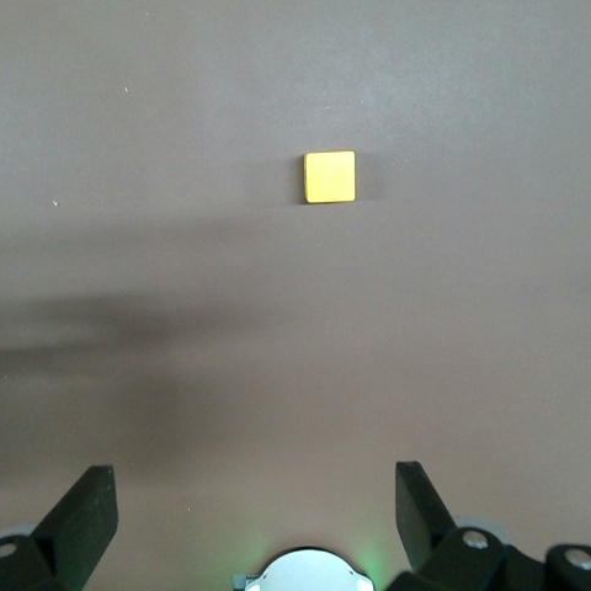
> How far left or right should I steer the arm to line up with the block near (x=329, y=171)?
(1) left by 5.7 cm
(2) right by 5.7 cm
(2)
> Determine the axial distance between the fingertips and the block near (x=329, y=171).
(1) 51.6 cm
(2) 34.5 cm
(2)
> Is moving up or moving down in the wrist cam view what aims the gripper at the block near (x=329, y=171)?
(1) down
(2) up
(2)
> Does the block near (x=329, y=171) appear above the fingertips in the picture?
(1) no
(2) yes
(2)
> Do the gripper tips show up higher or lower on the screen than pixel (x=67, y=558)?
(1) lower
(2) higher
(2)
